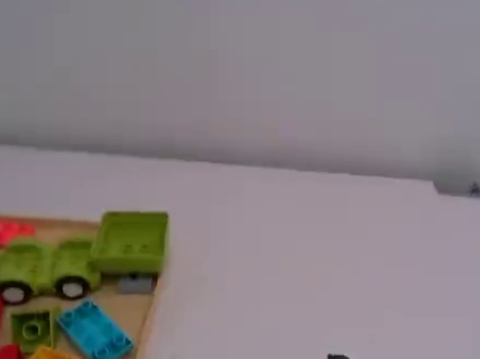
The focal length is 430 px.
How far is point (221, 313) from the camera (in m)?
0.384
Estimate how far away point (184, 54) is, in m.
0.507
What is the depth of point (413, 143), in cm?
56.9
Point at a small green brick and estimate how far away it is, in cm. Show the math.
Location: (33, 326)
Endpoints: (12, 333), (56, 330)
Size in pixels = √((56 − 12)² + (333 − 330)²) = 44 px
True size ≈ 3.4 cm
Distance = focal length × true size / size in pixels = 430 × 3.4 / 44 = 33.2 cm
